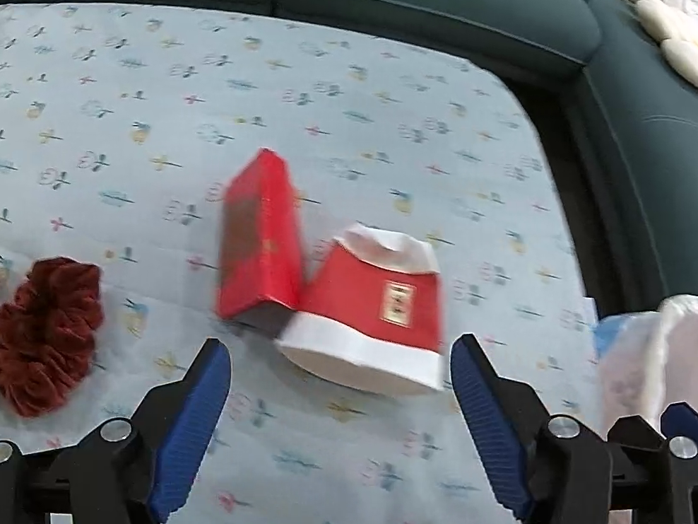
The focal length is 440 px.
How distant is the red packet at (259, 255) from the dark red scrunchie at (44, 344) in millimeters? Answer in JSON.
=> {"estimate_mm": 126}
Work out how long the red packet at (259, 255) is. Use millimeters. Answer in JSON.
=> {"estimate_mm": 100}
What's the red packet at (259, 255)'s width in millimeters? Answer in JSON.
=> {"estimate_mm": 46}
